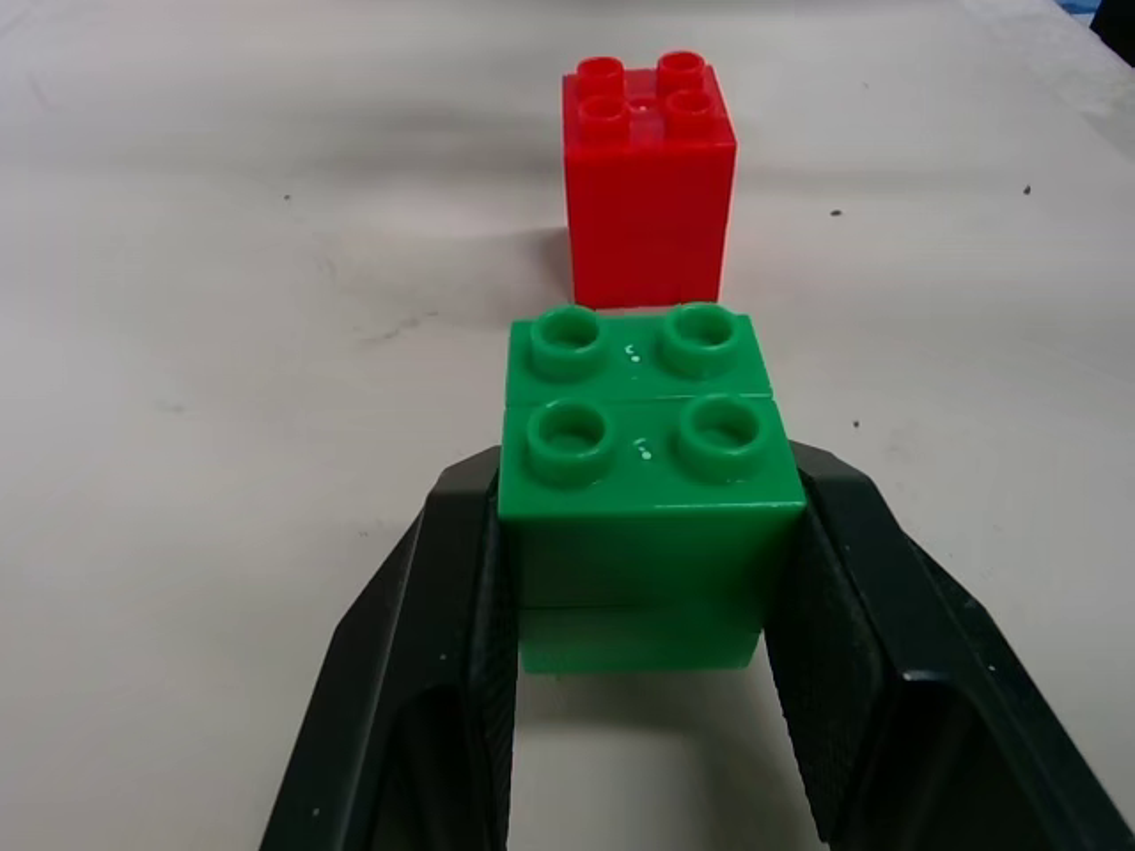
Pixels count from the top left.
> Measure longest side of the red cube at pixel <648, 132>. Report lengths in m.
About 0.047 m.
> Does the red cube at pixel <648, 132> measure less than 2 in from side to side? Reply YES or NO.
YES.
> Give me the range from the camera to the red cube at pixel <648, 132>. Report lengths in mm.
About 130 mm.
